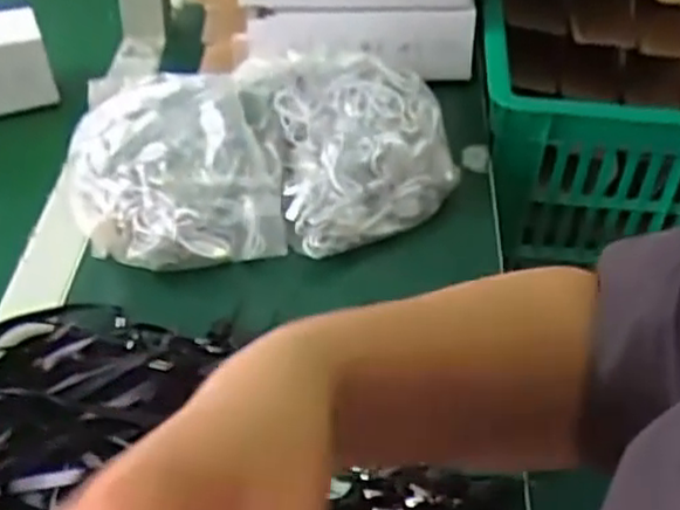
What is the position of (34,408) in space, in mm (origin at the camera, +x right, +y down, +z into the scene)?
(-173, 87, 460)

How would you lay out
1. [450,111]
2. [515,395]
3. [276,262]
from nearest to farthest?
[515,395]
[276,262]
[450,111]

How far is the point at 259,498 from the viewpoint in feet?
0.72

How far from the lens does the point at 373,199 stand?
60.7 cm

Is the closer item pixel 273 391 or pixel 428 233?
pixel 273 391

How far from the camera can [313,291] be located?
0.58 meters

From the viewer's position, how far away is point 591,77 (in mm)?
845

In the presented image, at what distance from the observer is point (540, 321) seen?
0.38m

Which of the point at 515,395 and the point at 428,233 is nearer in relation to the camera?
the point at 515,395

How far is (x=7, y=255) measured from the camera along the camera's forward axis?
612 mm

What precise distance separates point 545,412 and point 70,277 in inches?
13.36

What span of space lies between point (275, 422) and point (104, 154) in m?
0.39

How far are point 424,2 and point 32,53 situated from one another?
12.91 inches

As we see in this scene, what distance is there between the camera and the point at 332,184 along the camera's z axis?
0.60 metres

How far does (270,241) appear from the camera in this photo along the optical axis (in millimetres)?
573

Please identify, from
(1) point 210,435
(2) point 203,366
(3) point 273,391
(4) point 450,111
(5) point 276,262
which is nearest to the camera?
(1) point 210,435

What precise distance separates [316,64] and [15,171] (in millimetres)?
261

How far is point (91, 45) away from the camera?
1.06 m

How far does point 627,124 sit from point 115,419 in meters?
0.43

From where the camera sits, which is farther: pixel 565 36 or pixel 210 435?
pixel 565 36

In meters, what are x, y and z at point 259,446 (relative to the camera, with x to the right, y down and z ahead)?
(-0.023, 0.055, 0.234)

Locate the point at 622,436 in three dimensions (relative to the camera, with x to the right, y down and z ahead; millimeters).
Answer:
(127, 82, 377)

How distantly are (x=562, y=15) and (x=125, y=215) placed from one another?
45.6cm
